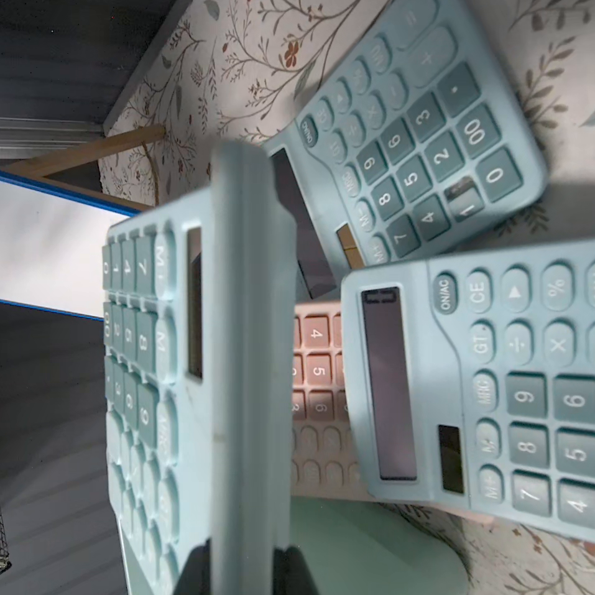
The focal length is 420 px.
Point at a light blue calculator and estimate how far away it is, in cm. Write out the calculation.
Pixel: (561, 378)
Edge pixels: (556, 243), (563, 534)
Apparent span = sqrt((563 - 556)^2 + (534 - 243)^2) = 291 px
True span: about 12.0 cm
Depth = focal length * true span / apparent span = 420 * 12.0 / 291 = 17.3 cm
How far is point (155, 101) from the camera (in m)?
0.497
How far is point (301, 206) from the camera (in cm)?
27.7
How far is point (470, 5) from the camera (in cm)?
19.9
